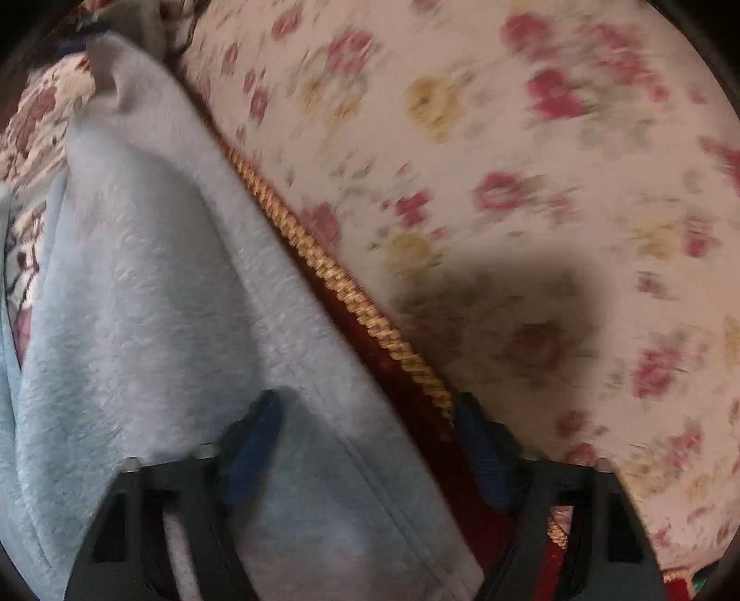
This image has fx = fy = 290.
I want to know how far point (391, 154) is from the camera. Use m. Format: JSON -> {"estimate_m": 0.098}
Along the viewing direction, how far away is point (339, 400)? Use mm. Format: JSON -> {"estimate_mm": 111}
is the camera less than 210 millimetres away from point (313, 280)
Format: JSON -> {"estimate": true}
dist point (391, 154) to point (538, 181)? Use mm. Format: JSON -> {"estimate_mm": 56}
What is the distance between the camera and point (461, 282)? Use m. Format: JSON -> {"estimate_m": 0.104}
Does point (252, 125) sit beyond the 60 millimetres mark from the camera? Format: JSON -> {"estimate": true}
